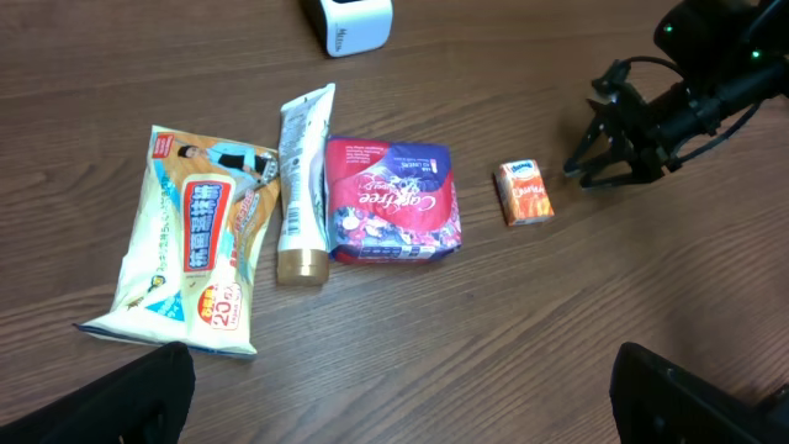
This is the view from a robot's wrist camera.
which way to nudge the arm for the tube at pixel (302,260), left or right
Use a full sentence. Relative to the gripper, the tube at pixel (302,260) is on the left.
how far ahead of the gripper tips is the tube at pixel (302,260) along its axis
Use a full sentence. The approach-axis offset between the TCP and the tube at pixel (302,260) is 23.5 centimeters.
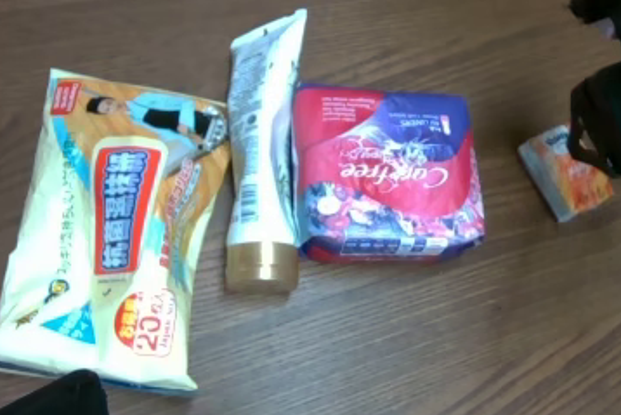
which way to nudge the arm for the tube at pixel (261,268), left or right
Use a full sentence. Relative to the gripper, the tube at pixel (261,268) is on the left.
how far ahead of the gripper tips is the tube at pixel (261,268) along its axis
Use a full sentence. The approach-axis offset between the TCP and the tube at pixel (261,268) is 23.1 centimeters.
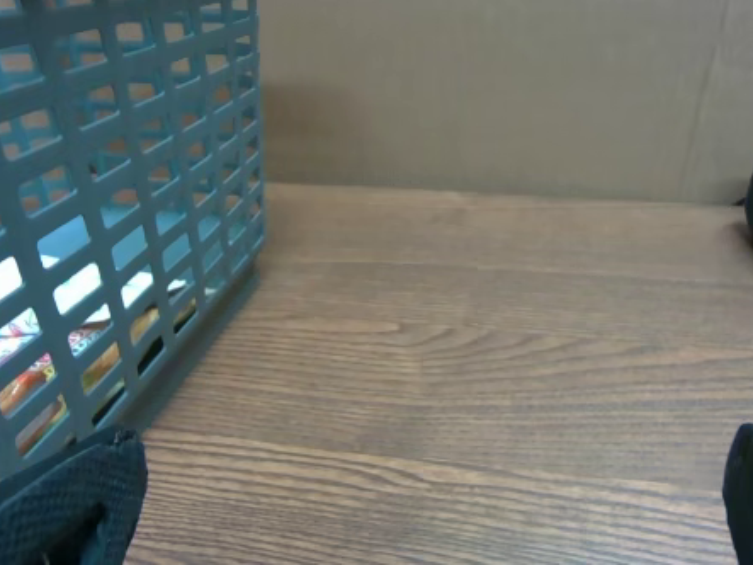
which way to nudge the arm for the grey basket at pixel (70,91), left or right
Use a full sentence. Relative to the gripper, the grey basket at pixel (70,91) is on the left.
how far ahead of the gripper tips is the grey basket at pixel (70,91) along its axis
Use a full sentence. The approach-axis offset between the TCP and the grey basket at pixel (70,91) is 13.5 centimeters.
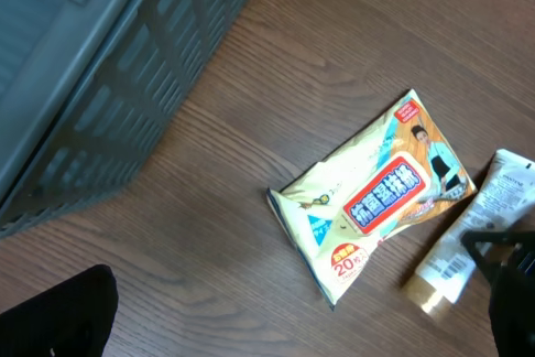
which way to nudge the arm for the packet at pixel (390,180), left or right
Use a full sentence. Relative to the gripper, the packet at pixel (390,180) is on the right.
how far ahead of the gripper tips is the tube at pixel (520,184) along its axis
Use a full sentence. The approach-axis offset between the TCP and the tube at pixel (520,184) is 25.5 centimeters.
